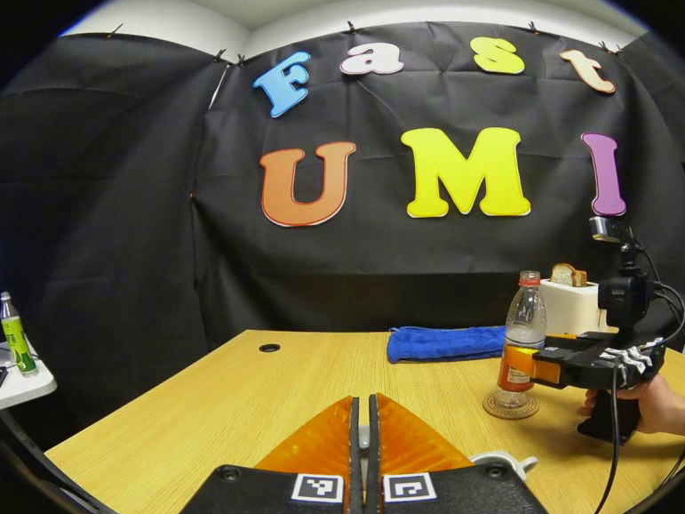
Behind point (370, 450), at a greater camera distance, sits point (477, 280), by 0.600 metres.
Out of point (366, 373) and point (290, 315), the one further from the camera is point (290, 315).
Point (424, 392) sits 0.404 metres from the camera.
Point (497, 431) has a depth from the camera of 0.262 metres.
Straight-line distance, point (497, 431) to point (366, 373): 0.282 metres.
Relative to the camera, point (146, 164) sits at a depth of 0.714 metres.
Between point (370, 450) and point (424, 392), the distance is 0.380 metres.
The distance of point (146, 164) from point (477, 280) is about 1.083 metres.
